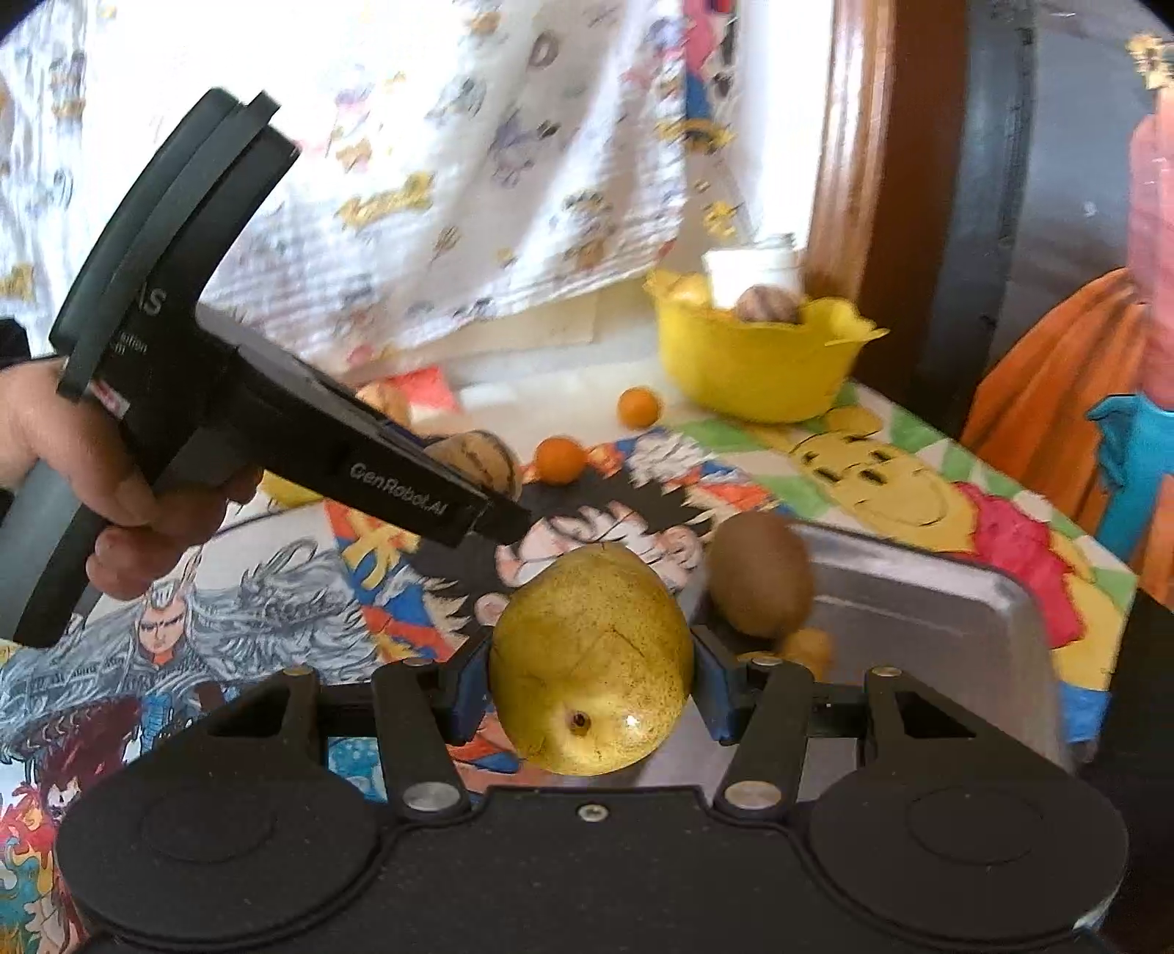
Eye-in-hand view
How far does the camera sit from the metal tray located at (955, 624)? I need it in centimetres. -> The metal tray located at (955, 624) is at a depth of 24.8 centimetres.
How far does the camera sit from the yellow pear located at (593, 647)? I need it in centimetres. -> The yellow pear located at (593, 647) is at a depth of 10.5 centimetres.
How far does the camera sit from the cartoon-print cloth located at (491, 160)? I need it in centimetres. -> The cartoon-print cloth located at (491, 160) is at a depth of 36.1 centimetres.
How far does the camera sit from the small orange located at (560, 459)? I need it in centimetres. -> The small orange located at (560, 459) is at a depth of 34.2 centimetres.
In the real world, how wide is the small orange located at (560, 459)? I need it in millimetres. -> Width-wise, the small orange located at (560, 459) comes in at 33 millimetres.
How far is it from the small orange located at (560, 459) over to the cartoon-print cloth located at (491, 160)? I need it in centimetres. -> From the small orange located at (560, 459) to the cartoon-print cloth located at (491, 160) it is 24.8 centimetres.
